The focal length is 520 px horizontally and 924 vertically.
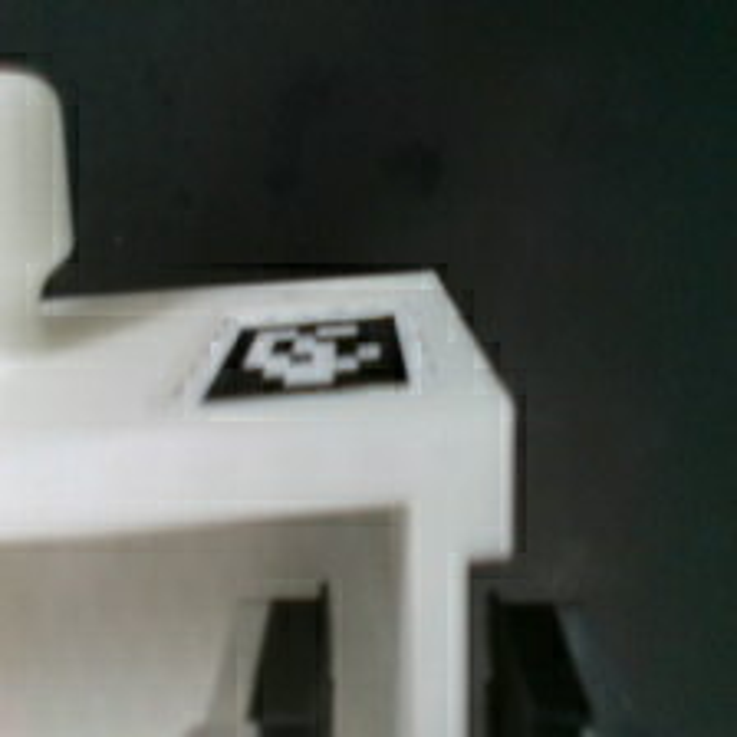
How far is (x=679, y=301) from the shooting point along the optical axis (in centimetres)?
13.6

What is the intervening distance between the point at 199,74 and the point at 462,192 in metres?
0.065

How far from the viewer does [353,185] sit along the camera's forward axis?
0.128 metres

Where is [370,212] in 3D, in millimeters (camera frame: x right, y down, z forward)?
(-1, -21, 129)

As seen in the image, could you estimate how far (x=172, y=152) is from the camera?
125mm

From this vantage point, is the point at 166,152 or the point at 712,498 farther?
the point at 712,498

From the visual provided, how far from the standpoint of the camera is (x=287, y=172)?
12.7cm

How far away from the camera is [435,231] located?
0.427ft

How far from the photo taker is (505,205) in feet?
0.426

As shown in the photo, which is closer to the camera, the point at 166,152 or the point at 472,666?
the point at 166,152

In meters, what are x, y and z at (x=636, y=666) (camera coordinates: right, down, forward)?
(0.078, 0.051, 0.154)

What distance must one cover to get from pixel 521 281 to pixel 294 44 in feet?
0.213

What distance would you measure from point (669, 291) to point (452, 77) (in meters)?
0.065

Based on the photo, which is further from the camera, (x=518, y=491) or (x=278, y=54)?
(x=518, y=491)

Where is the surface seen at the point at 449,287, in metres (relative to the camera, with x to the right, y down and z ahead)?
(0.019, -0.011, 0.133)

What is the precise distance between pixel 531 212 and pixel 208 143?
80 millimetres

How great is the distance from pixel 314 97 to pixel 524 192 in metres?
0.053

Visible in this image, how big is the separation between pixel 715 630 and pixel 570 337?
0.071 m

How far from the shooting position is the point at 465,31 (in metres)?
0.122

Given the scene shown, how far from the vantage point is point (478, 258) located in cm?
13.2

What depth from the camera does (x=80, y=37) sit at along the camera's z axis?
12.0 cm
